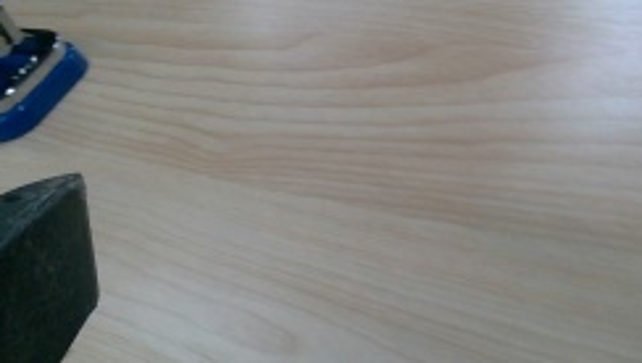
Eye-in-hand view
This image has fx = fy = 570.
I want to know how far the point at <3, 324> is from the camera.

approximately 69 mm

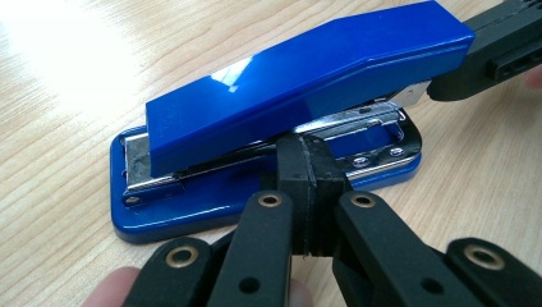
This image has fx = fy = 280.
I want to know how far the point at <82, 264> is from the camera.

approximately 99 mm

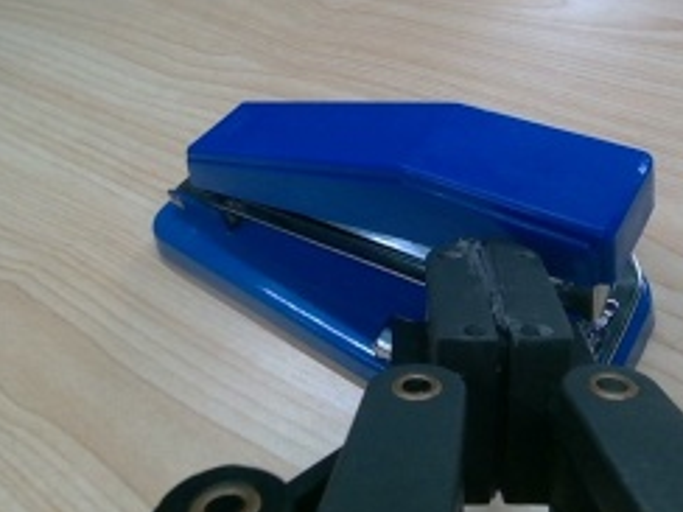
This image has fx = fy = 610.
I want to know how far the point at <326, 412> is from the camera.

approximately 143 mm

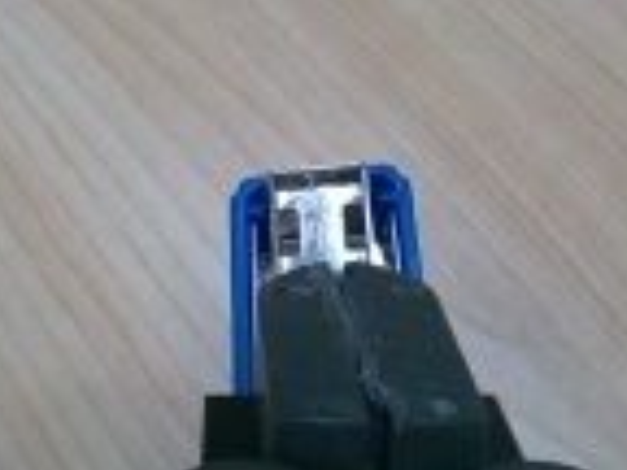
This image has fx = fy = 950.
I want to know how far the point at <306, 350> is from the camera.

approximately 89 mm

